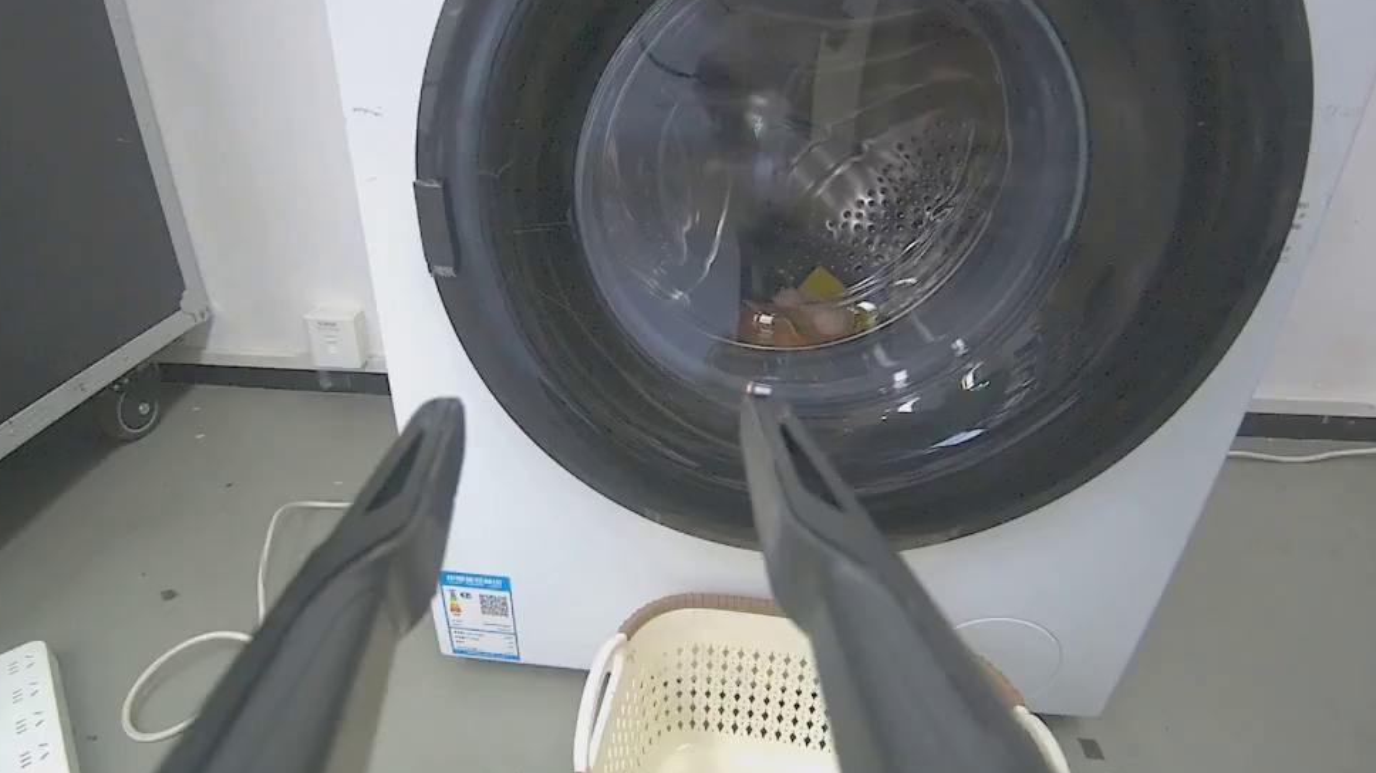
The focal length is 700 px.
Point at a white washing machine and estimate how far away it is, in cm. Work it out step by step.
Location: (864, 147)
Opposite edges: (377, 296), (1291, 296)
Span in pixels = 1291 - 377 = 914 px
Real span ≈ 60.4 cm
Depth = focal length * real span / span in pixels = 700 * 60.4 / 914 = 46.3 cm
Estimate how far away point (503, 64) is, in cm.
40.7
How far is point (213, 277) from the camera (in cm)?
119.3
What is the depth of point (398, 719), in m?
0.664
